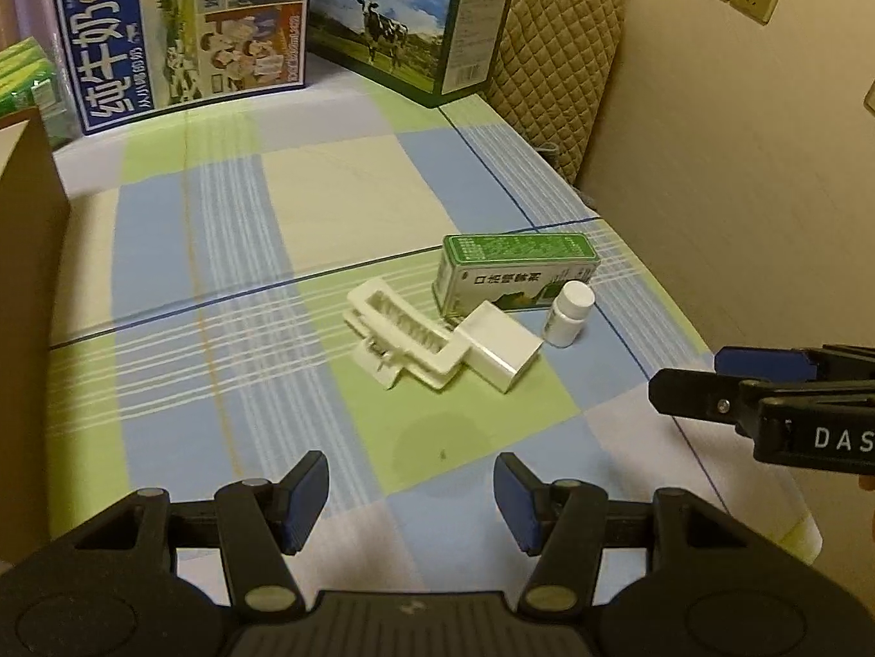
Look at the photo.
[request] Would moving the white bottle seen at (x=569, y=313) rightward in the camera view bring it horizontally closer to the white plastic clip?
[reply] No
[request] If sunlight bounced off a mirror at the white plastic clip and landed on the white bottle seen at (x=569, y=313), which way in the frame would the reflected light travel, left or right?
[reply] Right
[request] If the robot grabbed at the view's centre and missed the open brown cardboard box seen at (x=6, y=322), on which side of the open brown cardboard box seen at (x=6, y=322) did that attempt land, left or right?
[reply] Right
